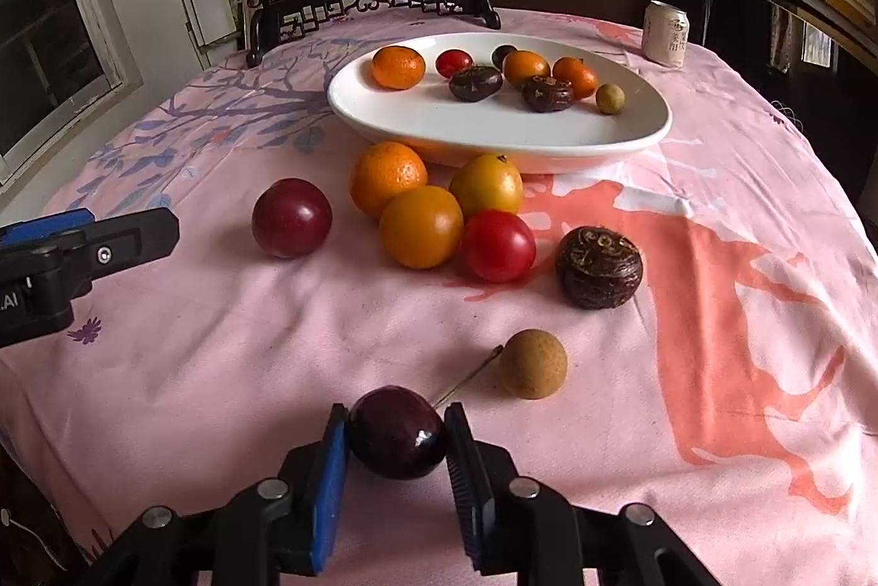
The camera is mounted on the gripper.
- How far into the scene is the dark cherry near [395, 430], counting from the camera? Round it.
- ~11 centimetres
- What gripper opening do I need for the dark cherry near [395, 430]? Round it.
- ~3 centimetres
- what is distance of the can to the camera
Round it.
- ~32 centimetres
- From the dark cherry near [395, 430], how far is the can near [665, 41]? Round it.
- ~57 centimetres
